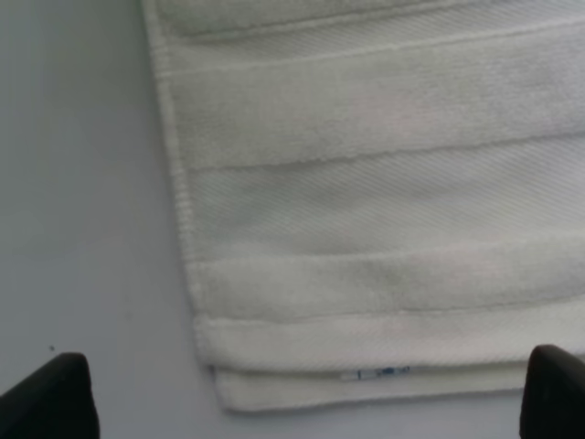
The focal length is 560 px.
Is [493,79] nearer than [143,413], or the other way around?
[493,79]

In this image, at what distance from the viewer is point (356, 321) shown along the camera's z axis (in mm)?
180

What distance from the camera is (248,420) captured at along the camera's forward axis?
0.20 metres

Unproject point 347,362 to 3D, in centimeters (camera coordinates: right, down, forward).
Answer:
(1.7, 4.6, 18.4)

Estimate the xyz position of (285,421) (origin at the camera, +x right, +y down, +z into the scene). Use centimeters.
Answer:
(-0.3, 6.9, 19.4)

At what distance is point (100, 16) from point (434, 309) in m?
0.14

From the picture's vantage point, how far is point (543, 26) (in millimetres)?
156

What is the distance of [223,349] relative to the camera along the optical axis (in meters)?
0.19

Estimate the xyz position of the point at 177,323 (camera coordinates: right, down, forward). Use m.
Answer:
(-0.039, 0.034, 0.188)

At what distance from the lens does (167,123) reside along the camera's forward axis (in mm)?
171

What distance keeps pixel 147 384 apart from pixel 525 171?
0.466 ft

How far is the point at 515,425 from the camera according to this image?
0.611 ft

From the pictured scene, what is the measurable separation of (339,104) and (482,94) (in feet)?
0.13

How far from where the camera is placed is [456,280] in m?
0.17

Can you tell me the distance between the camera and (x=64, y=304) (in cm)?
19.2

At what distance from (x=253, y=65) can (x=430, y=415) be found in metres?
0.13

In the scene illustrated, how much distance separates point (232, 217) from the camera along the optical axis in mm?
176

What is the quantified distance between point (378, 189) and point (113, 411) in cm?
12.2

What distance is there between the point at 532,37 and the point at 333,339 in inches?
4.25
